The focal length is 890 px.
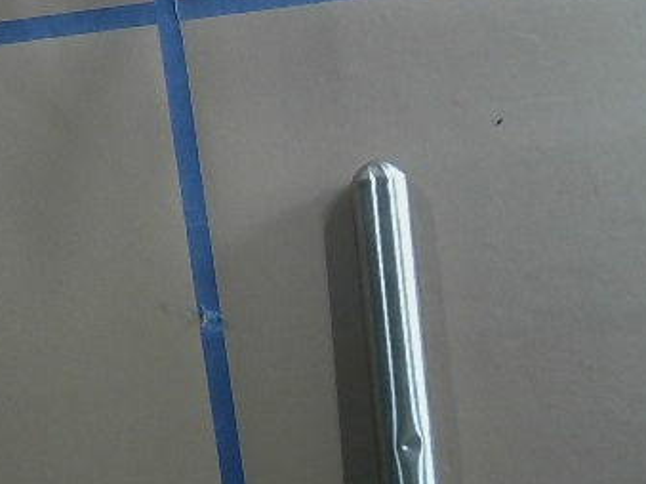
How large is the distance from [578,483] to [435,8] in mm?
215

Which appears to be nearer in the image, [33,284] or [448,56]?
[33,284]

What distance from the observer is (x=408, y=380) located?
1.218ft

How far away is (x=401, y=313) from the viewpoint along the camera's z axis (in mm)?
374

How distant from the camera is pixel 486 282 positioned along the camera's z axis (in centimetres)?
39.2

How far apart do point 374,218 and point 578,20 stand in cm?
12.8

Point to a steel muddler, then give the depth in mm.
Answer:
[404, 427], 368 mm

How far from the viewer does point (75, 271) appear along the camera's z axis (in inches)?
14.67

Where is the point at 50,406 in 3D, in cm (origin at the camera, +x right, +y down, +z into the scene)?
(-11.6, 7.0, 36.7)

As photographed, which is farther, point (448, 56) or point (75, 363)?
point (448, 56)

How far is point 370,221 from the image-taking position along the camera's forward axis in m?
0.38

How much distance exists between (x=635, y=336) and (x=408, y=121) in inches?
5.36

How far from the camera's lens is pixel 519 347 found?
0.39 metres

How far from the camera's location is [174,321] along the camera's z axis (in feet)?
1.23

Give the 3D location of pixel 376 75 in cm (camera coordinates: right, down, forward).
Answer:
(2.3, -7.2, 39.3)

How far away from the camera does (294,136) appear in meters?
0.39

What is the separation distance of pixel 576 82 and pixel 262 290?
0.16 meters
